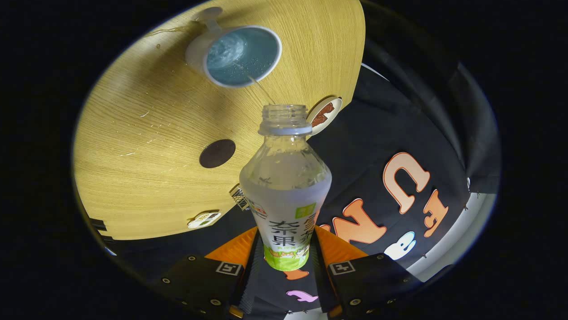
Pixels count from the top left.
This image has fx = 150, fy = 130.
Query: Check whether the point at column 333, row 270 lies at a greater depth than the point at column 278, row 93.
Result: No.
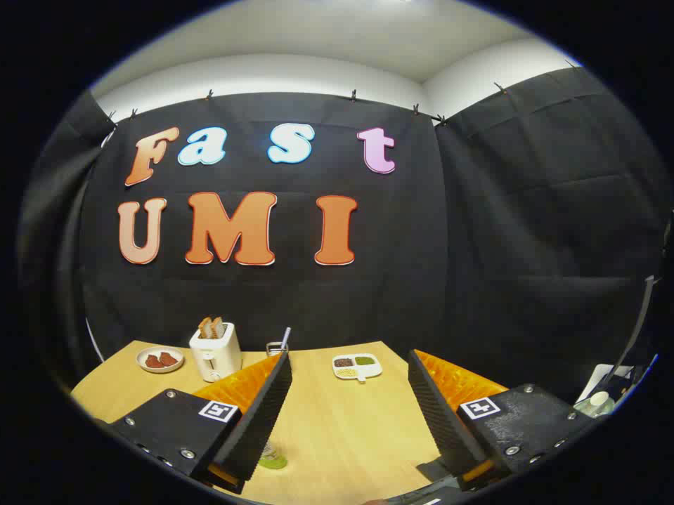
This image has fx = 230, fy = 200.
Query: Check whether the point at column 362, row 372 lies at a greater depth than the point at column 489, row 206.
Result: No.
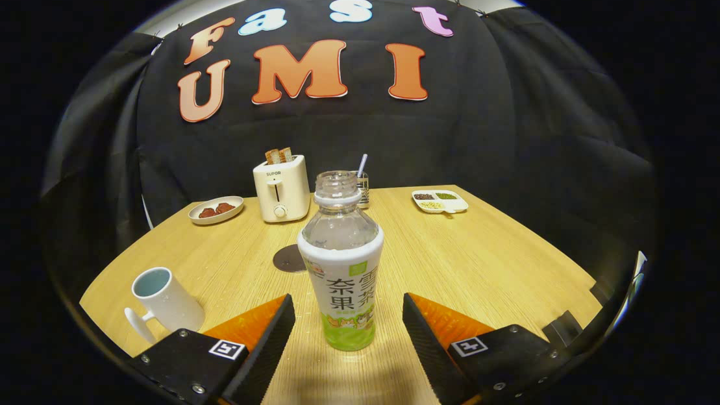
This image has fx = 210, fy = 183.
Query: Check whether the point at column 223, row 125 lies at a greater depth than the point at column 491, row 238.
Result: Yes.
